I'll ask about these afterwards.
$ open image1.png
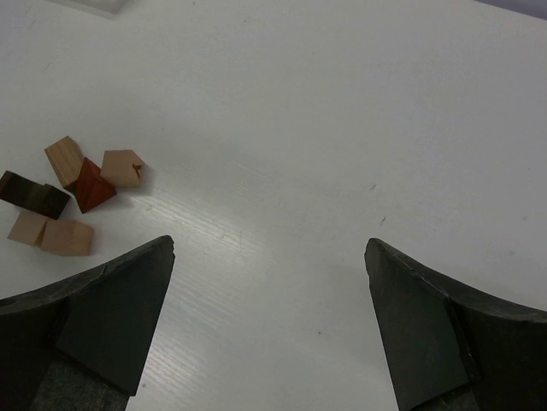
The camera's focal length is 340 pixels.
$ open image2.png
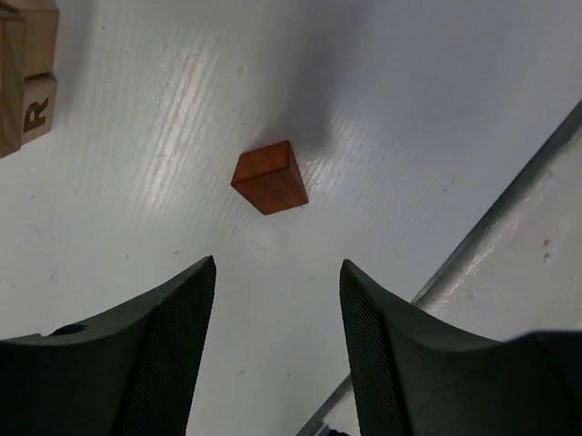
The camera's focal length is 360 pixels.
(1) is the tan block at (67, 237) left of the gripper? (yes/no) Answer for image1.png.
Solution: Yes.
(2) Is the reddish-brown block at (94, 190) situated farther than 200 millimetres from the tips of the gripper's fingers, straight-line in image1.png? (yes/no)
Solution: Yes.
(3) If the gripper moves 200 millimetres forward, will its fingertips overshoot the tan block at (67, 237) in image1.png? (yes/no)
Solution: Yes.
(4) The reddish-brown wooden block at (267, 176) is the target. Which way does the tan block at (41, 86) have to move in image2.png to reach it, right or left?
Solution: Right.
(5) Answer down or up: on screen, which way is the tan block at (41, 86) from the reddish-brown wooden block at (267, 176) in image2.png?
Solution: Up.
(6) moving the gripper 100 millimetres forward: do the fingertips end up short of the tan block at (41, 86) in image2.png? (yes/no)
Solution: No.
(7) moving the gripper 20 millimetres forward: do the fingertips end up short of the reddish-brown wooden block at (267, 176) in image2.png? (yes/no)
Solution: Yes.
